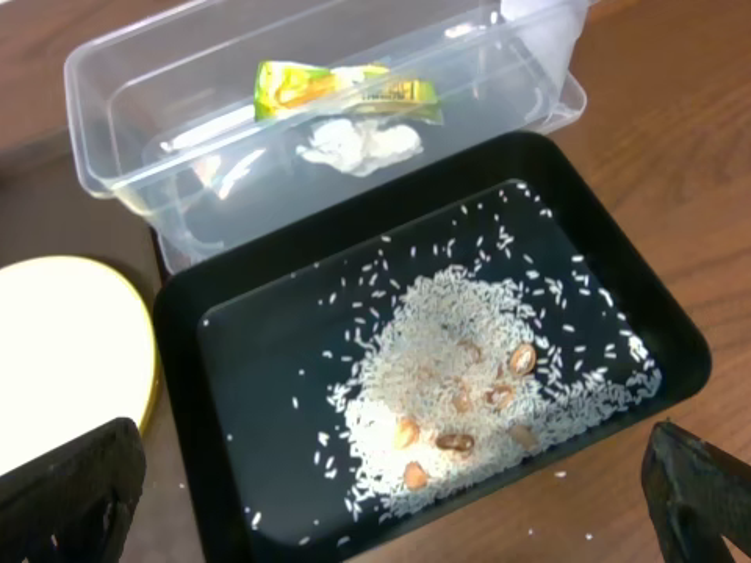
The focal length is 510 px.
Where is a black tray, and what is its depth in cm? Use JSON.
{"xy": [246, 327], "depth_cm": 32.7}
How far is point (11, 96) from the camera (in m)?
0.462
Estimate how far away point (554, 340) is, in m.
0.297
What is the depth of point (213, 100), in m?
0.375
